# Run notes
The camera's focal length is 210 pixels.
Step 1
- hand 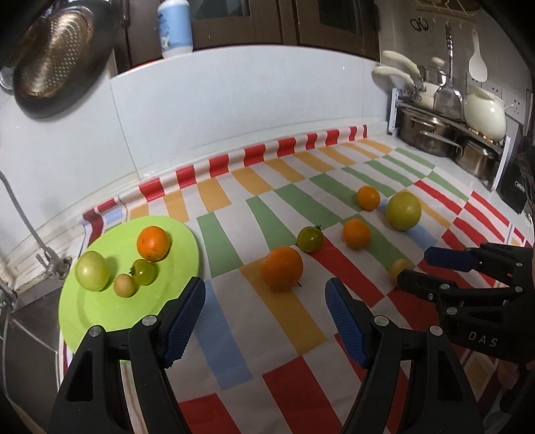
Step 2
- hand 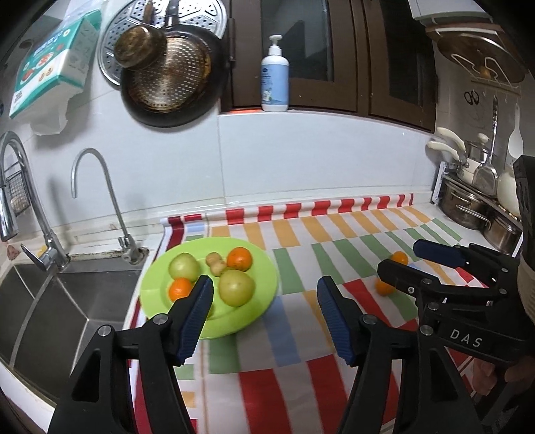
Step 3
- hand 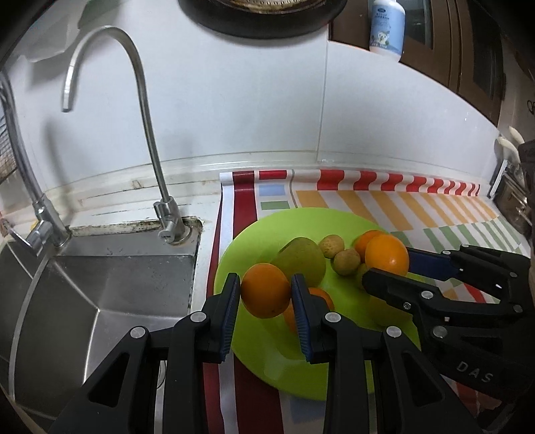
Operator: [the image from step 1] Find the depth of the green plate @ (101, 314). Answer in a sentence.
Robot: It's roughly 6 in from the lens.
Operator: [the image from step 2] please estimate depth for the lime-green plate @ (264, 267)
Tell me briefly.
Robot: About 13 in.
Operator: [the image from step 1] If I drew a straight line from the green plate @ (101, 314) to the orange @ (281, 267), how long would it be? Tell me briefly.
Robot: Just about 8 in.
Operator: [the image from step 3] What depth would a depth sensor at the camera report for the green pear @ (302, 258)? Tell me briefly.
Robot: Around 7 in.
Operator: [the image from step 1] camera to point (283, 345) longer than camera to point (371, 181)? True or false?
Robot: false
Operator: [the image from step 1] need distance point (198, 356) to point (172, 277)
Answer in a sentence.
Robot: I'd say 4 in.
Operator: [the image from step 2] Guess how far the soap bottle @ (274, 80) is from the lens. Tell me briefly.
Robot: Depth: 14 in.
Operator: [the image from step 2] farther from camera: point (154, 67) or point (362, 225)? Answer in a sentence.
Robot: Point (362, 225) is the farther one.
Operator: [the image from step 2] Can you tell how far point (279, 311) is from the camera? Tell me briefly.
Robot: Roughly 11 in.
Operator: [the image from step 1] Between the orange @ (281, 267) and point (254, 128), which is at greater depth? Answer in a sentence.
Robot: Point (254, 128) is more distant.
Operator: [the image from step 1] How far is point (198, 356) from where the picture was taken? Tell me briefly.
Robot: Roughly 6 in from the viewpoint.
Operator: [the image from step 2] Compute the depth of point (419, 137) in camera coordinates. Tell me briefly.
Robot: Close to 18 in.
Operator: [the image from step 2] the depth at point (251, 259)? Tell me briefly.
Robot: About 13 in.
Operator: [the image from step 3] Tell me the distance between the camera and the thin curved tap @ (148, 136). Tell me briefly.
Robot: About 7 in from the camera.
